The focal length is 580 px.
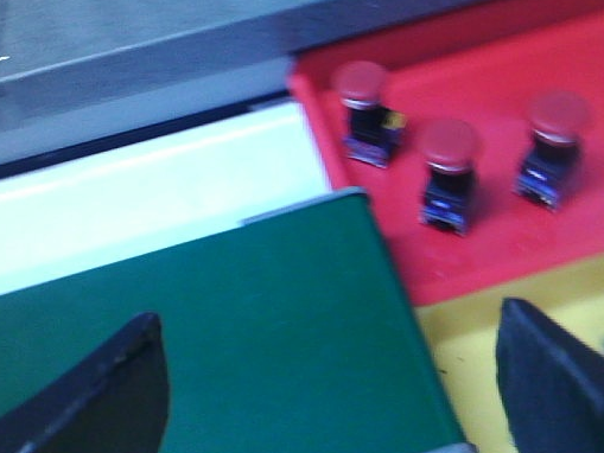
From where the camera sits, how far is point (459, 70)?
1.612ft

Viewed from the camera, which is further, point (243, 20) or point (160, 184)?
point (160, 184)

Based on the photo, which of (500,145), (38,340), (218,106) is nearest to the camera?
(38,340)

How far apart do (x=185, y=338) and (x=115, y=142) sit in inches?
10.08

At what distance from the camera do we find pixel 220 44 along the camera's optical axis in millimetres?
436

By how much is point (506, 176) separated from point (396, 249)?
100 millimetres

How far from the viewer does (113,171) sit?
48.9 cm

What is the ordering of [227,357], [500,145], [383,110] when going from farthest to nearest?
[500,145] > [383,110] > [227,357]

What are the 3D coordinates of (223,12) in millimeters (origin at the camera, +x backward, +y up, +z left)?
(-432, 160, 59)

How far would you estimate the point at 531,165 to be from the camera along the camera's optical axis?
1.231ft

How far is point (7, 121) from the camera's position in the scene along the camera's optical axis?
451 millimetres

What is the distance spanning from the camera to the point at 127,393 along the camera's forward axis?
98mm

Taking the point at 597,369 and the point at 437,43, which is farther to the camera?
the point at 437,43

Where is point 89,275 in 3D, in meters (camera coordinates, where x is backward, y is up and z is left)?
(-0.342, -0.028, 0.121)

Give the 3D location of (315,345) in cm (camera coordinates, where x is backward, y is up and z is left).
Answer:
(-29.7, -6.0, -0.7)

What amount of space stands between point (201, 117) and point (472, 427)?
1.075 feet

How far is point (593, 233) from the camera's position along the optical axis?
38.0 cm

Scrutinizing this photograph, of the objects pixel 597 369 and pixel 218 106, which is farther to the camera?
pixel 218 106

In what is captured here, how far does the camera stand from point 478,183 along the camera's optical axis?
41.9 cm

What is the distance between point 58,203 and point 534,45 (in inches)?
16.49

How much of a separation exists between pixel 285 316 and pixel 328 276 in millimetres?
31

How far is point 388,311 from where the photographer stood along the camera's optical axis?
0.302 m

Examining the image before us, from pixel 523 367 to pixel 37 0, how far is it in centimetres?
50.3
